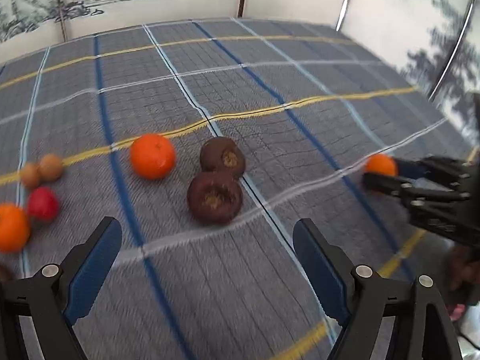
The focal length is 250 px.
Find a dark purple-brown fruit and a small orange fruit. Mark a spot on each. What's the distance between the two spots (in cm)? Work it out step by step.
Dark purple-brown fruit: pixel (213, 196), depth ≈ 17.3 cm
Small orange fruit: pixel (151, 153), depth ≈ 19.1 cm
Difference across the image ≈ 5.8 cm
Depth difference = 19.1 - 17.3 = 1.8 cm
Straight-line distance = √(difference across the image² + depth difference²) = √(5.8² + 1.8²) = 6.1 cm
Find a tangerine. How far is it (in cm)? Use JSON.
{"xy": [381, 164], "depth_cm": 19.4}
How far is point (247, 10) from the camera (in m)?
0.638
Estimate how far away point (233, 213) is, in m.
0.175
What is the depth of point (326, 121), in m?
0.283
